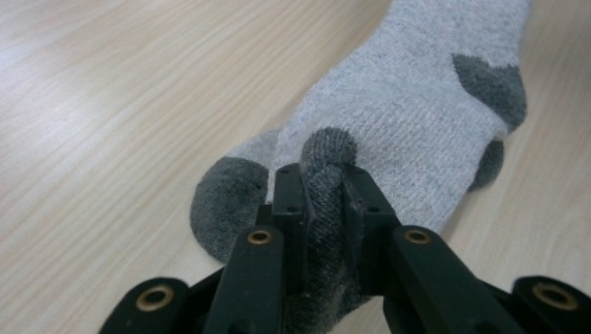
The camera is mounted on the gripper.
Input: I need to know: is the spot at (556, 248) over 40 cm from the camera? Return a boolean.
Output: false
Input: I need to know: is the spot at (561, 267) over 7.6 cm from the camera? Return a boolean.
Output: true
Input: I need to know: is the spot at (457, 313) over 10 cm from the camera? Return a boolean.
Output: false
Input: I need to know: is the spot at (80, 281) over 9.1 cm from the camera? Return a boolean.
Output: true
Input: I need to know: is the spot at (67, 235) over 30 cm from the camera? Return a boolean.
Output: false
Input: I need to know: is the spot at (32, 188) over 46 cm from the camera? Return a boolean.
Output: false
